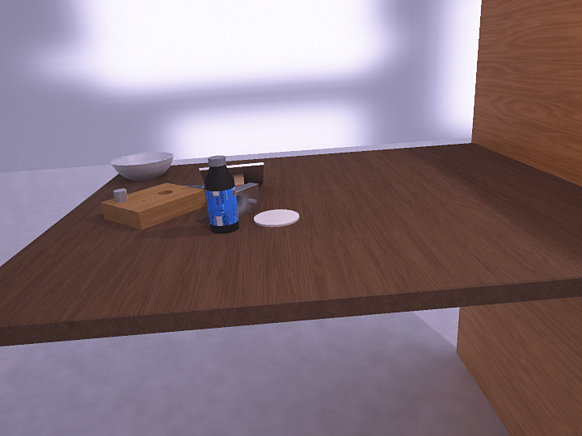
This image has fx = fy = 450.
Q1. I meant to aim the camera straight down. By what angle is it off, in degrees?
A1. 70°

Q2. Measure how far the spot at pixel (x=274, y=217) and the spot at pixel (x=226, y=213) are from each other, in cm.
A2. 10 cm

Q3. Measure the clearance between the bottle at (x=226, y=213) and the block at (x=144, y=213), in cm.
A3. 11 cm

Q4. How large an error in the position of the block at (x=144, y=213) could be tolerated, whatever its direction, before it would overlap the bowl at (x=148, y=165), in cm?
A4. 16 cm

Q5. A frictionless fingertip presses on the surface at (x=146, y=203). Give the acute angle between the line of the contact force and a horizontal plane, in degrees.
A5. 90°

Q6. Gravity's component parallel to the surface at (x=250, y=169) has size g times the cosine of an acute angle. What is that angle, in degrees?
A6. 57°

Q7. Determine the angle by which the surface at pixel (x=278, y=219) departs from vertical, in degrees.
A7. 90°

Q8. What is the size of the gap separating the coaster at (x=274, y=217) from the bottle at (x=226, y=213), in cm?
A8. 3 cm

